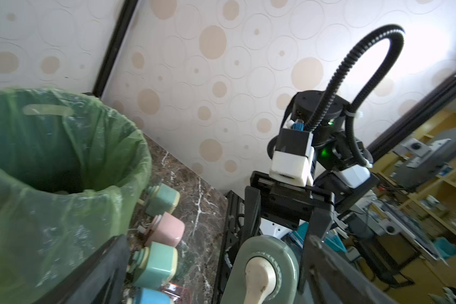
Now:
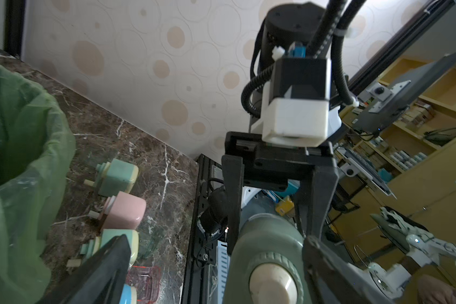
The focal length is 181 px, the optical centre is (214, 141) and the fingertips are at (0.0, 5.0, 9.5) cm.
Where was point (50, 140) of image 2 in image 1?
[142, 162]
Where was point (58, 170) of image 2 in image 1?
[145, 182]
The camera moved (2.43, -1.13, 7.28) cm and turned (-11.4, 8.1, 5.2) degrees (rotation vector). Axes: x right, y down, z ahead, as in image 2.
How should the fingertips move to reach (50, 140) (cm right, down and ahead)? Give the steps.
Same point in image 1: (142, 162)
Lens distortion: small
Corrected for the turn = (142, 162) rotated by (11.4, -8.1, -5.2) degrees = (112, 134)
Disparity in x = 112 - 50 = 62 px
Pixels from centre = 112 - 214 = -102 px
Depth = (focal length × move right - pixels from centre × move ahead) / disparity = (181 × 2.43 - (-102) × 7.28) / 62 = (439.83 - (-742.56)) / 62 = 1182.39 / 62 = 19.1 cm
Right of the camera = (x - centre x) × depth / focal length = (50 - 214) × 19.1 / 181 = -17.3 cm
Down from the camera = (y - centre y) × depth / focal length = (140 - 141) × 19.1 / 181 = -0.1 cm
Offset = (right, down, depth) - fingertips = (-17.3, -0.1, 19.1) - (0.0, 5.0, 9.5) = (-17.3, -5.1, 9.6) cm
Between the fingers? no
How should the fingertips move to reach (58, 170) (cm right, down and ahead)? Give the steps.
Same point in image 1: (145, 182)
Lens distortion: small
Corrected for the turn = (145, 182) rotated by (11.4, -8.1, -5.2) degrees = (119, 154)
Disparity in x = 119 - 58 = 61 px
Pixels from centre = 119 - 214 = -95 px
Depth = (focal length × move right - pixels from centre × move ahead) / disparity = (181 × 2.43 - (-95) × 7.28) / 61 = (439.83 - (-691.6)) / 61 = 1131.43 / 61 = 18.5 cm
Right of the camera ≈ -16.0 cm
Down from the camera ≈ 2.7 cm
Offset = (right, down, depth) - fingertips = (-16.0, 2.7, 18.5) - (0.0, 5.0, 9.5) = (-16.0, -2.3, 9.0) cm
Between the fingers? no
